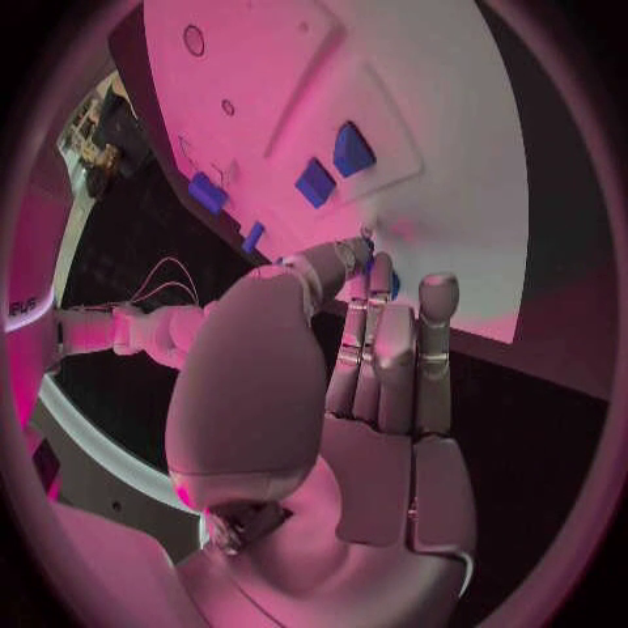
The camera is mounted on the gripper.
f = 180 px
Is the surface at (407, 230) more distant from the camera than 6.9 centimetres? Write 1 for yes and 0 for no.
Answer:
1
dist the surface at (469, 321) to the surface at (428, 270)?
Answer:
7.7 centimetres
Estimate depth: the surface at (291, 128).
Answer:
9.6 centimetres
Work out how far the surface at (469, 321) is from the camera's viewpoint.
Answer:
14.7 centimetres
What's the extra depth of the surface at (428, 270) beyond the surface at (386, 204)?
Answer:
2.4 centimetres
